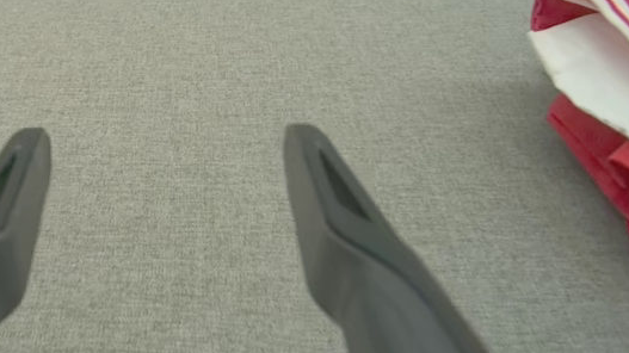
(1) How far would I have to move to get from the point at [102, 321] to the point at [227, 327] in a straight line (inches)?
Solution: The distance is about 1.6 in.
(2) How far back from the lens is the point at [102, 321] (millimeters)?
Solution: It's roughly 191 mm from the lens.
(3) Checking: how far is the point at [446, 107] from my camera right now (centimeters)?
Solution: Roughly 29.2 cm from the viewpoint.
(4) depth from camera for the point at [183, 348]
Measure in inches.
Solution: About 7.5 in from the camera.
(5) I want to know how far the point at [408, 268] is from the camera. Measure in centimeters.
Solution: Its depth is about 8.4 cm.
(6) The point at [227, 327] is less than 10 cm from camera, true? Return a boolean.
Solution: false
